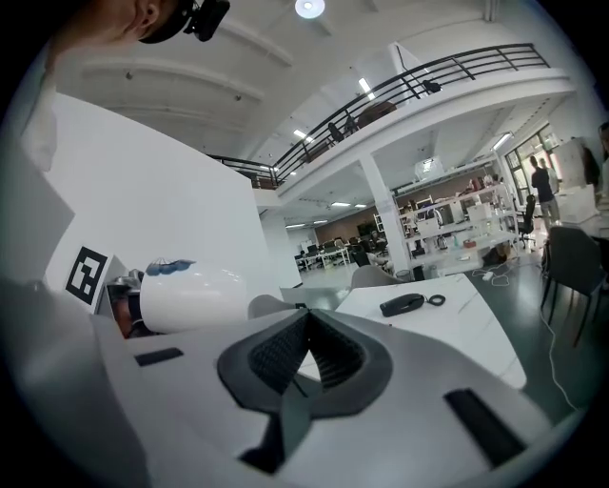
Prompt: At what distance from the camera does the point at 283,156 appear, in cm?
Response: 366.2 centimetres

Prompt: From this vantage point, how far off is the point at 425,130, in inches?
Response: 61.7 inches

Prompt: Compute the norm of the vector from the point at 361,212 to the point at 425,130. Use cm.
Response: 436.5 centimetres

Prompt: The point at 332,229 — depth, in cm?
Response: 618.4 centimetres

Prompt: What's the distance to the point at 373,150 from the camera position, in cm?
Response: 212.7 centimetres

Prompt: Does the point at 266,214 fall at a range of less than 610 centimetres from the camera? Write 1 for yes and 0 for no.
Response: 1

